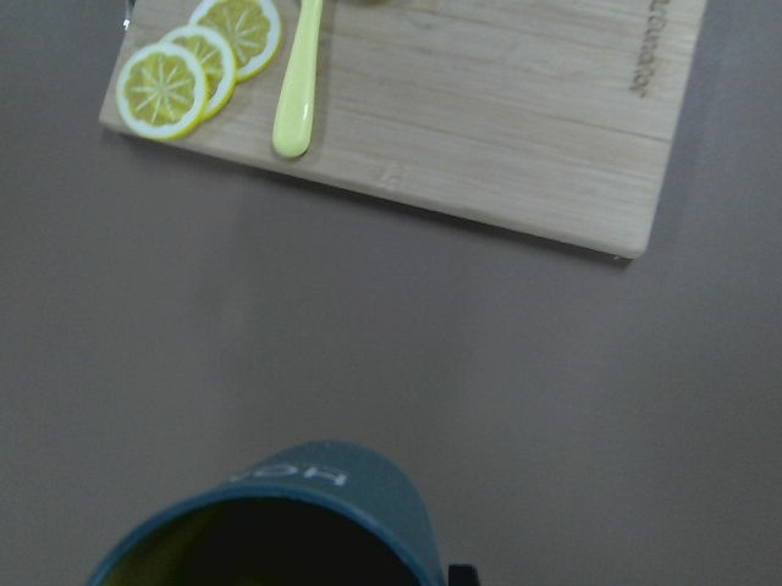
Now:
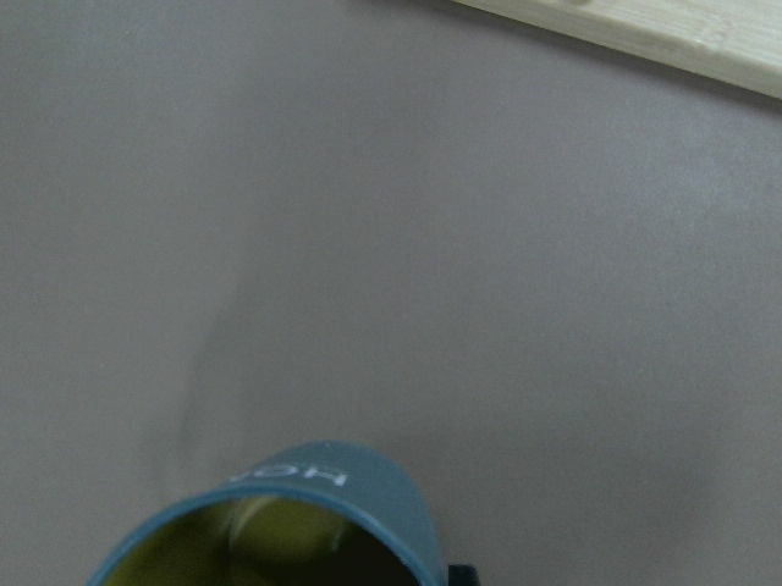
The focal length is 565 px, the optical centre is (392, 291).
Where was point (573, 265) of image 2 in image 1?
[310, 362]
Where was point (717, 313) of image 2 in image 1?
[410, 388]
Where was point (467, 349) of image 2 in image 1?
[240, 431]
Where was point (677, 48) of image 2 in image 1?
[368, 189]
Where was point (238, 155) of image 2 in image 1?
[66, 298]
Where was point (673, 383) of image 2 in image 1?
[381, 442]
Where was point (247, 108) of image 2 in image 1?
[68, 258]
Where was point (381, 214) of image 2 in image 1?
[173, 335]
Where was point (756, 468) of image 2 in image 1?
[437, 496]
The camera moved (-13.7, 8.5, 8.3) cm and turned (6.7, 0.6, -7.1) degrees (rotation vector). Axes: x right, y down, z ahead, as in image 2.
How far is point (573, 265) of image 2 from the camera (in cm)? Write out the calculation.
Same point in image 1: (310, 362)
Lens distortion: small
With the camera's turn undone = (310, 362) rotated by (-6.7, -0.6, 7.1) degrees = (290, 419)
Disparity in x = 290 − 573 = -283 px
Pixels from centre = 290 − 392 = -102 px
Depth = (focal length × move right − pixels from centre × move ahead) / disparity = (565 × (-13.7) − (-102) × 8.3) / (-283) = (-7740.5 − (-846.6)) / (-283) = -6893.9 / (-283) = 24.4 cm
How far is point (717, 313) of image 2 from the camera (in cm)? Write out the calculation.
Same point in image 1: (410, 388)
Lens distortion: small
With the camera's turn undone = (410, 388) rotated by (-6.7, -0.6, 7.1) degrees = (388, 459)
Disparity in x = 388 − 717 = -329 px
Pixels from centre = 388 − 392 = -4 px
Depth = (focal length × move right − pixels from centre × move ahead) / disparity = (565 × (-13.7) − (-4) × 8.3) / (-329) = (-7740.5 − (-33.2)) / (-329) = -7707.3 / (-329) = 23.4 cm
